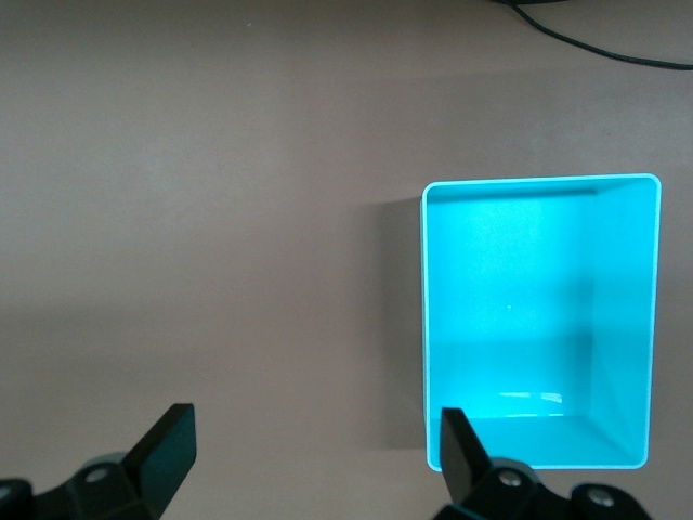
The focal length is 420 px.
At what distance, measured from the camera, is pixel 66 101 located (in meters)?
0.530

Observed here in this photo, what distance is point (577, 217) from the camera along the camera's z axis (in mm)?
524

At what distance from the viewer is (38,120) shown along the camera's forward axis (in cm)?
53.5

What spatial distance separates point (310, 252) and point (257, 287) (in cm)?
8.4

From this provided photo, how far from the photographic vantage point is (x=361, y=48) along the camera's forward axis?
0.508 m

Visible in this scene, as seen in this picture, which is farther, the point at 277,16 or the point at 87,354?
the point at 87,354

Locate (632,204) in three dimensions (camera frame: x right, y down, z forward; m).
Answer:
(0.312, -0.063, 0.456)

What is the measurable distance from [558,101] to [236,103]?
0.396 meters

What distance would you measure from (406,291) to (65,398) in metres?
0.498

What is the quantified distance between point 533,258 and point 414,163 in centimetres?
19.5

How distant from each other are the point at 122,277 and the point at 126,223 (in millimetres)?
73

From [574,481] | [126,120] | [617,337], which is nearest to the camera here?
[617,337]

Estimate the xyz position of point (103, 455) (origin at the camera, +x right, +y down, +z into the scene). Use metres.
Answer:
(-0.350, 0.276, 0.591)

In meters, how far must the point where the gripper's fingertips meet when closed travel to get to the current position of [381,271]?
0.385

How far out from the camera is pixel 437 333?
21.64 inches

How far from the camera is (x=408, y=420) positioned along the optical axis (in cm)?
56.7

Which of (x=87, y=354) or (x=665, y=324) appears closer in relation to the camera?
(x=665, y=324)

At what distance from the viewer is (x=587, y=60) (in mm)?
499

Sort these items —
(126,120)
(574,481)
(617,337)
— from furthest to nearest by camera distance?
(574,481)
(126,120)
(617,337)

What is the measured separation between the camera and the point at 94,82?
0.526 meters

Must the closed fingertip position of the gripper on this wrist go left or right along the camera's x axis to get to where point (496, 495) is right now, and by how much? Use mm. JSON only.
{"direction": "right", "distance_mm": 45}

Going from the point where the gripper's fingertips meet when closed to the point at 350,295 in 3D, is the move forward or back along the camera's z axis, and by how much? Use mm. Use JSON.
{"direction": "forward", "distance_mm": 384}

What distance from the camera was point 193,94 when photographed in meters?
0.522

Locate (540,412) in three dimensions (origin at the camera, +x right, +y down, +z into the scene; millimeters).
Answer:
(257, 202, 558)

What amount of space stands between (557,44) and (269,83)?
1.154 feet

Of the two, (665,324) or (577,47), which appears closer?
(577,47)

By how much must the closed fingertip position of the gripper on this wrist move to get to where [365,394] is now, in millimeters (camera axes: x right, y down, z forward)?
(33, 120, 401)
